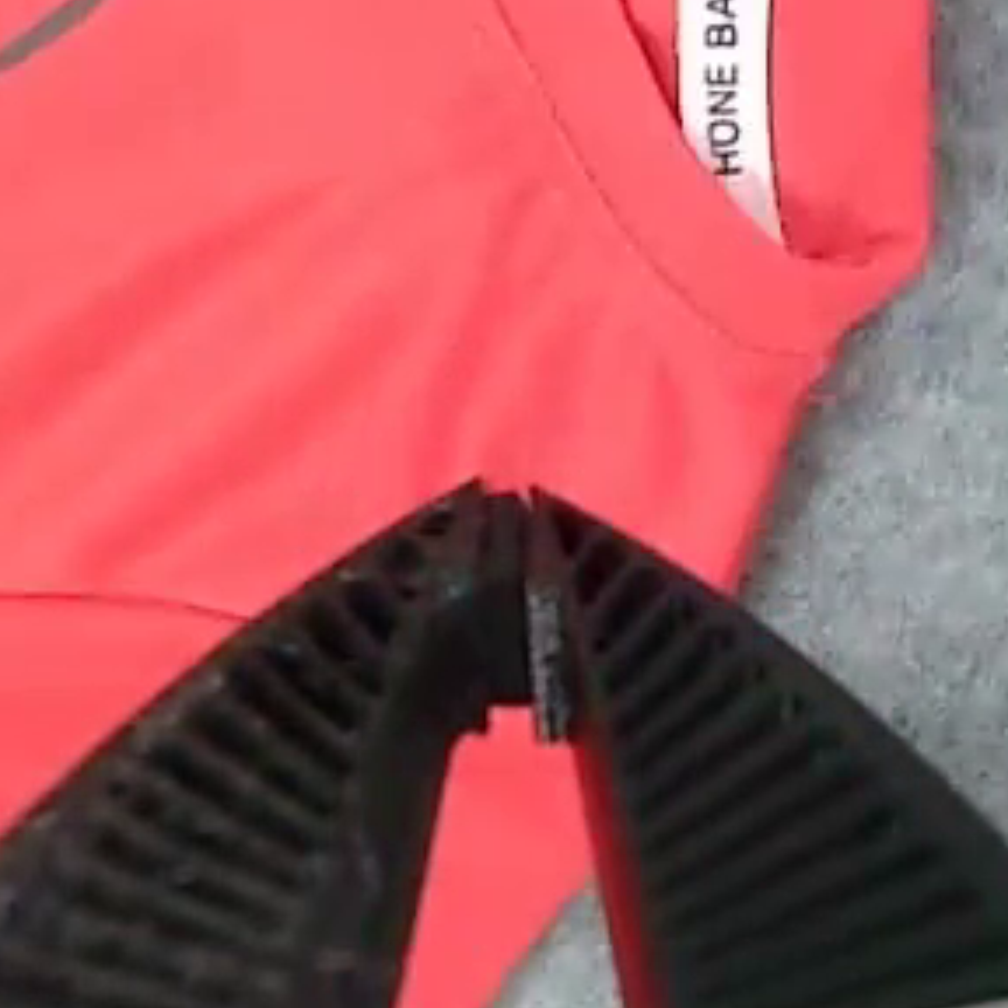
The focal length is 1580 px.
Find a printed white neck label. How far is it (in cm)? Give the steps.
Location: (726, 5)
Edges: (676, 33), (771, 32)
Span in the image = sqrt((771 - 676)**2 + (33 - 32)**2) = 95 px
True span ~ 1.1 cm
Depth = focal length * true span / span in the image = 1580 * 1.1 / 95 = 18.3 cm
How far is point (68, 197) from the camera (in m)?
0.211
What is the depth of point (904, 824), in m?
0.094
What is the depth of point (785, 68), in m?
0.194
